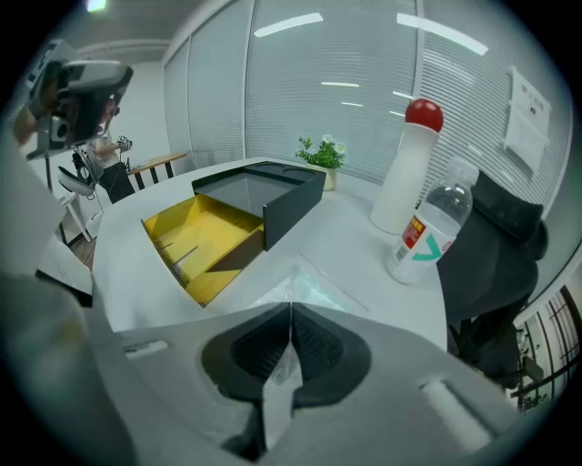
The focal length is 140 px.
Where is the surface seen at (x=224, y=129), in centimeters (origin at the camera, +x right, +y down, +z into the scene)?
(-64.4, -99.9, 103.7)

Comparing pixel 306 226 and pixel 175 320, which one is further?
pixel 306 226

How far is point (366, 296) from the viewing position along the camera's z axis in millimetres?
166

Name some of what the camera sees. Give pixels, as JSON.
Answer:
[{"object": "clear packet", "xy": [307, 294]}]

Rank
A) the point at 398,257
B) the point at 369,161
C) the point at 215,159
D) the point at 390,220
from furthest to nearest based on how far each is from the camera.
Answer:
the point at 215,159 → the point at 369,161 → the point at 390,220 → the point at 398,257

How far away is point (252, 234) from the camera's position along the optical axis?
173 mm

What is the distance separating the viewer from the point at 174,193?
364 millimetres

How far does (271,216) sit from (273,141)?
0.952 metres

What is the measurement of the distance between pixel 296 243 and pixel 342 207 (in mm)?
205

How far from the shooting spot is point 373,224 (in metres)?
0.313

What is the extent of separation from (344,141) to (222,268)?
0.843 metres

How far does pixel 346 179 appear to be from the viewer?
62.4 centimetres

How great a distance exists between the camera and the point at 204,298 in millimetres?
133

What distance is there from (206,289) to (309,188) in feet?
0.817

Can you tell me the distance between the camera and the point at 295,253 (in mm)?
221

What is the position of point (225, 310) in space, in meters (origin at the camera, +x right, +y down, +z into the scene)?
(-0.078, 0.088, 0.138)

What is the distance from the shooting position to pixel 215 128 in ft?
3.548

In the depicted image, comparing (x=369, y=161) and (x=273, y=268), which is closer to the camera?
(x=273, y=268)
